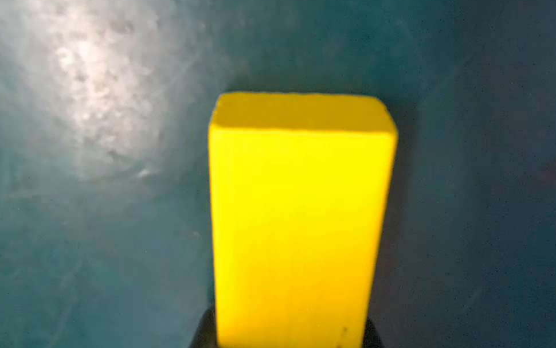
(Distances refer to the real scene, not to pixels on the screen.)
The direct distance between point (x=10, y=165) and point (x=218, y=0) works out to 5 cm.
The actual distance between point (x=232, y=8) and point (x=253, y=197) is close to 3 cm.
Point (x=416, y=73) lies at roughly 7 cm from the camera.
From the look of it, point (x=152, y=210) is 8 cm from the camera.
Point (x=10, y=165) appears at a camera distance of 8 cm.
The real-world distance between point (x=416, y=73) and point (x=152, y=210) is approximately 6 cm.
